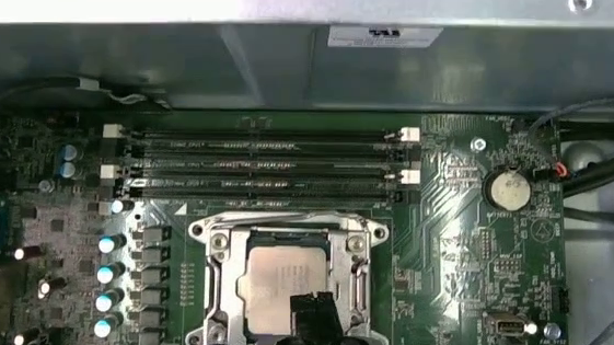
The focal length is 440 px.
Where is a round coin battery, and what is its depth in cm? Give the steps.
Location: (509, 191)
Opposite edges: (484, 191), (531, 191)
Size in the image = 531 − 484 = 47 px
Real size ≈ 2.3 cm
Depth = focal length × real size ÷ size in the image = 440 × 2.3 ÷ 47 = 21.5 cm
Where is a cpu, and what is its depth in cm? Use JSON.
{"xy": [288, 282], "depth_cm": 21.5}
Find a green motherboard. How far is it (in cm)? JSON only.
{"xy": [465, 240], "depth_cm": 22.3}
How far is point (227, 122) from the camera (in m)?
0.23
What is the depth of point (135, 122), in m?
0.23
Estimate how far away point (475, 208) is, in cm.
22.5
